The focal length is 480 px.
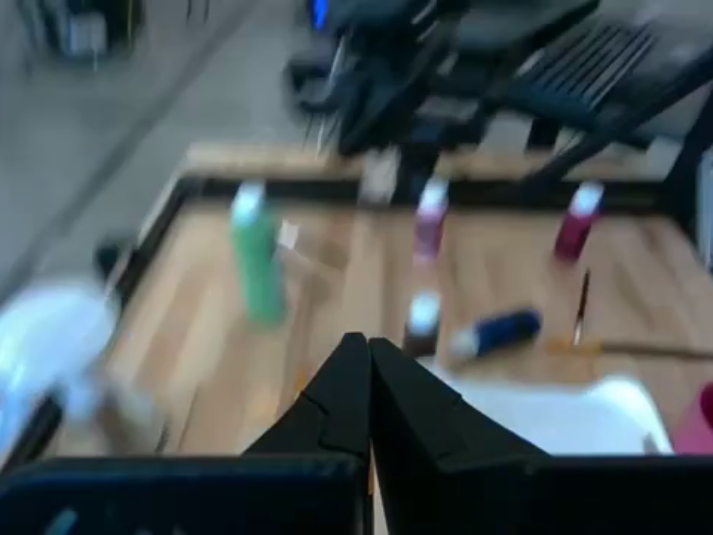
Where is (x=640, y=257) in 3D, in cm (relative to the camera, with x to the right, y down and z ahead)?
(36.5, -1.2, 64.4)

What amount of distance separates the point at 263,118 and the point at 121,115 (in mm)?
915

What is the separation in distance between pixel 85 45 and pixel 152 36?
0.678m

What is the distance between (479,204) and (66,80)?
12.045 feet

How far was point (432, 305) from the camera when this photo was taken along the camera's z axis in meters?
0.446

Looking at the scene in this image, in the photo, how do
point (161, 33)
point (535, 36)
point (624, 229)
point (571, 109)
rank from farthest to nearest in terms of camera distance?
point (161, 33)
point (535, 36)
point (571, 109)
point (624, 229)

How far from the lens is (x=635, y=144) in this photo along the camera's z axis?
0.819 m

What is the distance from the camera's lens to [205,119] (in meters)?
2.834

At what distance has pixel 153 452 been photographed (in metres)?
0.425

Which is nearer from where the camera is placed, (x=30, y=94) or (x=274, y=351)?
(x=274, y=351)

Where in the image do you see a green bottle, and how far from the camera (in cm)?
[256,268], 50.5 cm

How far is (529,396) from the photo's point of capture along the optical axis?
1.395ft

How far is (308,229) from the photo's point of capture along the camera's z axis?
0.697 metres

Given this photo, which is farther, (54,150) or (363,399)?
(54,150)

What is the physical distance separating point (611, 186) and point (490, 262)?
0.834 feet

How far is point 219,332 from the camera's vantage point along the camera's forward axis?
1.813ft

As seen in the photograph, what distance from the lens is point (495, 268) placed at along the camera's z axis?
0.632 metres

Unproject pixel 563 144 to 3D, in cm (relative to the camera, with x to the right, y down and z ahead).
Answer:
(34.8, -20.7, 83.9)
